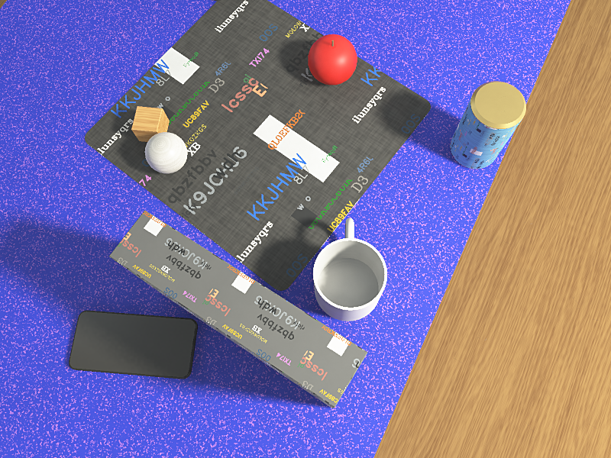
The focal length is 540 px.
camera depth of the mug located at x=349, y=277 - 71.3 cm.
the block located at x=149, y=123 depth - 75.6 cm.
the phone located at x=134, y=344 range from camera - 69.1 cm.
